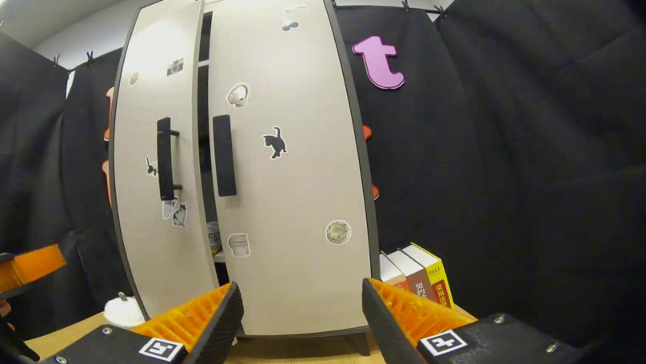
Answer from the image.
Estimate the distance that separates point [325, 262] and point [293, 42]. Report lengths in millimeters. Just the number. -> 466
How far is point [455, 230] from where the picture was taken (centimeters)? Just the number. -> 84.4
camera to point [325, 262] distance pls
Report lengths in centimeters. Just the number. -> 41.7
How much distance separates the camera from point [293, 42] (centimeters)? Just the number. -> 42.3
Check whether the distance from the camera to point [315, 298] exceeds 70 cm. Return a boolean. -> False
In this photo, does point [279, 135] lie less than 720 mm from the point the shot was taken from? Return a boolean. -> True
